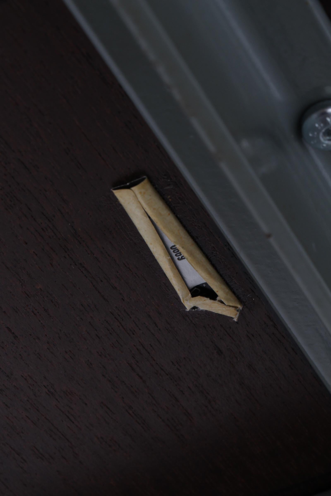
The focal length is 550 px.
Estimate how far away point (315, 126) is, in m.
0.119
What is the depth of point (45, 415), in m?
0.165
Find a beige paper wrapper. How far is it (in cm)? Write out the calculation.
Position in the image: (178, 235)
Edge pixels: (126, 185), (234, 319)
Span in pixels = √((234 − 126)² + (319 − 185)²) = 172 px
True span ≈ 4.4 cm
Distance from the camera = focal length × true span / span in pixels = 550 × 4.4 / 172 = 14.1 cm
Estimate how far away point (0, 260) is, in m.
0.143
